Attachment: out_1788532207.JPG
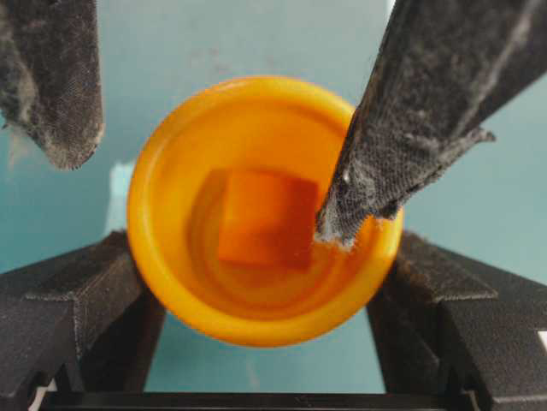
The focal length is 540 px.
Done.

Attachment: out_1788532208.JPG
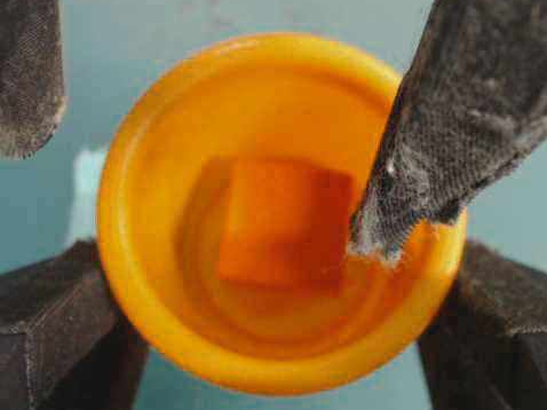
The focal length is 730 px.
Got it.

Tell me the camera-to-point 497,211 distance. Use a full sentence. The range from the camera to point 497,211 is 0.194 meters.
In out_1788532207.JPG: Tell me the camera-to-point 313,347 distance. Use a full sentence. From the lens, point 313,347 is about 0.188 meters away.
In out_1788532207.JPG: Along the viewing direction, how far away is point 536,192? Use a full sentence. Measured from the camera, point 536,192 is 0.197 meters away.
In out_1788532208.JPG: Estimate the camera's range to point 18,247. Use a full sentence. From the lens, point 18,247 is about 0.191 meters away.
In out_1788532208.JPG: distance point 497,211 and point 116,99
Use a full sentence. The distance from point 497,211 to point 116,99 is 0.106 meters.
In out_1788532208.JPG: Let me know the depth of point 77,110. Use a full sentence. The estimated depth of point 77,110 from the camera is 0.193 meters.
